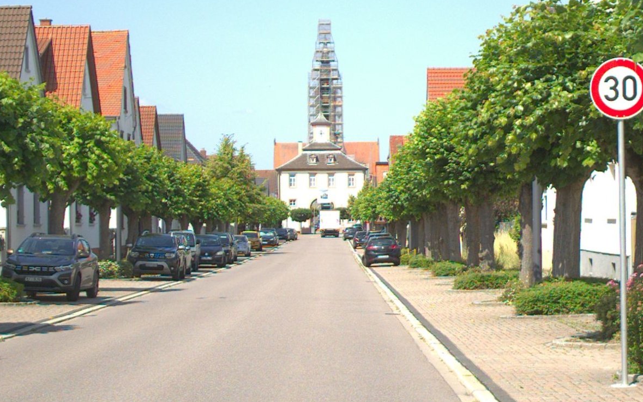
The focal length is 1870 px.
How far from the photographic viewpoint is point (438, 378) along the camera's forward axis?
2154cm

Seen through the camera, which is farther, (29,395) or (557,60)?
(557,60)

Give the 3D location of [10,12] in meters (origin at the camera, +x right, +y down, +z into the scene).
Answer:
(-11.08, -6.65, 66.99)

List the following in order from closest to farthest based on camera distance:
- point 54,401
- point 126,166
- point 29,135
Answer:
point 54,401, point 29,135, point 126,166

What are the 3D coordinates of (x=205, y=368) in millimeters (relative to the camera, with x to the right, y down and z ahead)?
(-1397, 2003, 22506)

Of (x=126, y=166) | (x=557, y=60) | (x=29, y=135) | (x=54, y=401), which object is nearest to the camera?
(x=54, y=401)

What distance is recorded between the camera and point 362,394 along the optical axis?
19.0 meters

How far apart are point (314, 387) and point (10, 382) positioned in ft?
12.6

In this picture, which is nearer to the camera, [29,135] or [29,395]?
[29,395]

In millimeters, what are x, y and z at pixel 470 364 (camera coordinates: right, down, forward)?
(1897, 2071, 23750)

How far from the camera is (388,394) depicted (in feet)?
62.6

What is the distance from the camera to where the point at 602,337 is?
27758 millimetres

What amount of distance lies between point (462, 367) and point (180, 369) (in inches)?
140

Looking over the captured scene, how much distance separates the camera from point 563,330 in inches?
1181

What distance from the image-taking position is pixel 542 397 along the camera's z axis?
1854 centimetres

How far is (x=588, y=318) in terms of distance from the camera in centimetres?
3156

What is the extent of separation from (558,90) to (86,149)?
29082 mm

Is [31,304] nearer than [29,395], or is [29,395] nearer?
[29,395]

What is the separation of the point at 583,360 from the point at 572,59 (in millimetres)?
3857

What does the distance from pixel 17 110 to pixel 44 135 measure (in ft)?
3.66

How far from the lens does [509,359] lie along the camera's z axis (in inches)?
946

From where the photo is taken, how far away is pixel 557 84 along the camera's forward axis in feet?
78.1

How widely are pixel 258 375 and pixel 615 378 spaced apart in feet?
13.4
